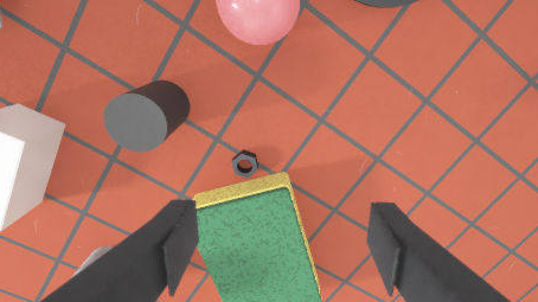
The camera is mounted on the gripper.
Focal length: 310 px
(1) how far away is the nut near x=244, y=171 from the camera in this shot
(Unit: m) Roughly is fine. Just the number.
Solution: 0.22
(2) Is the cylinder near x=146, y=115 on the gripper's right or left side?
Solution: left
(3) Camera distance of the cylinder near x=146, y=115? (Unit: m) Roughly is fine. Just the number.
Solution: 0.16
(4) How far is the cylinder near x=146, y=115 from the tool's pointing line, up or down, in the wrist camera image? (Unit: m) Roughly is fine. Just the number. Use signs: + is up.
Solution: 0.04
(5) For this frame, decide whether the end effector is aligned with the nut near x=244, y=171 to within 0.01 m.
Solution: Nope
